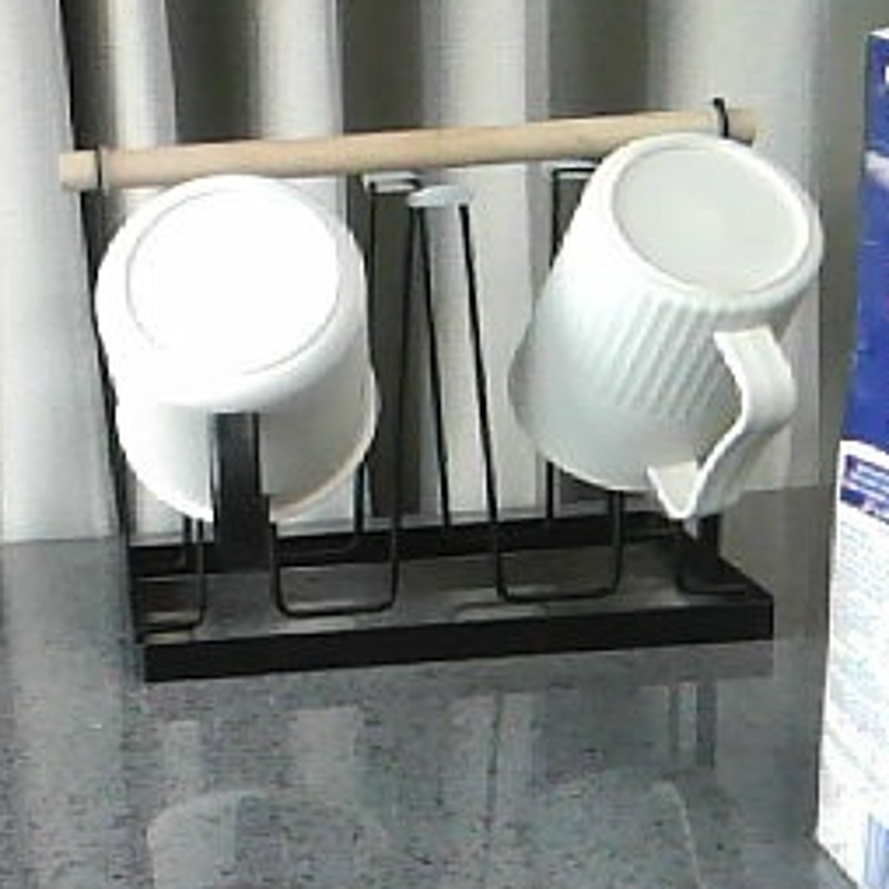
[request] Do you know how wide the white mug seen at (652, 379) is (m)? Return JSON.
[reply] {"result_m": 0.080}
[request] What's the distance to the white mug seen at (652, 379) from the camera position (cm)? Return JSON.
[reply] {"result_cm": 55.1}
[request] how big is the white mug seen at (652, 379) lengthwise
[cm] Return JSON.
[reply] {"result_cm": 11.9}
